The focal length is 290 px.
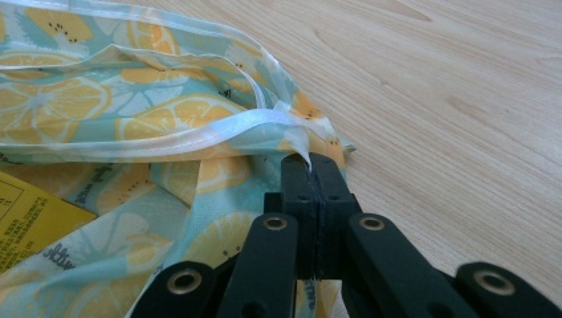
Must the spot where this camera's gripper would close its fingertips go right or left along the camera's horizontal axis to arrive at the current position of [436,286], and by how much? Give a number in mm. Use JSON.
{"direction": "right", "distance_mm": 19}

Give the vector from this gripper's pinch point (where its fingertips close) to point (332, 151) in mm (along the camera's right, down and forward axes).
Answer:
(13, -10, 12)

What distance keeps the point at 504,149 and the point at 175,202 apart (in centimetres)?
15.7

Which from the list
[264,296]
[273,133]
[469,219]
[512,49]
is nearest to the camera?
[264,296]

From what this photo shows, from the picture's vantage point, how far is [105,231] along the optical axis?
9.7 cm

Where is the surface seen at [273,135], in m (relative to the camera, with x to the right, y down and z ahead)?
(-0.002, -0.008, 0.104)

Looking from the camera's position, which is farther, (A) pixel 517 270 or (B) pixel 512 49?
(B) pixel 512 49

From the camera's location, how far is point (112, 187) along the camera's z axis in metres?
0.13

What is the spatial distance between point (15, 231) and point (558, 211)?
219 millimetres

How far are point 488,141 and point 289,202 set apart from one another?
0.12 metres

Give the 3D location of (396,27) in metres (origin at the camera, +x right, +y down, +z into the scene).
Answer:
(0.074, -0.084, 0.182)

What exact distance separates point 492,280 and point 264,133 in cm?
7.5

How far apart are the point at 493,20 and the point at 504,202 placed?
0.405 ft

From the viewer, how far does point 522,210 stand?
5.00 inches

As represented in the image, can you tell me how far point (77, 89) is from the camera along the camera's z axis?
0.516 ft

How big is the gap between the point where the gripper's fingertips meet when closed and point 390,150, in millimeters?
57

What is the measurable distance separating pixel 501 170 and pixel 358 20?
0.397ft

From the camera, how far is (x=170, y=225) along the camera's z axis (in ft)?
0.36

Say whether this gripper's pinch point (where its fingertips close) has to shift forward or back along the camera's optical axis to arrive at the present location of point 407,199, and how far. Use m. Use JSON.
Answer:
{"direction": "forward", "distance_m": 0.020}

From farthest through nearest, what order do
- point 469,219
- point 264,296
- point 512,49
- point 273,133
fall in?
point 512,49, point 469,219, point 273,133, point 264,296

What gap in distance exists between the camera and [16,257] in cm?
8.5

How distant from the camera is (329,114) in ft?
0.51

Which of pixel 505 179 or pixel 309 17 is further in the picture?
pixel 309 17

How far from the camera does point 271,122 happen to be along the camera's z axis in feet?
0.34

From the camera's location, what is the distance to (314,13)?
19.2cm

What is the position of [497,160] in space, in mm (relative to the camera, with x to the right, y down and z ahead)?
(105, 1, 138)

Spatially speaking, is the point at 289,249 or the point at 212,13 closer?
the point at 289,249
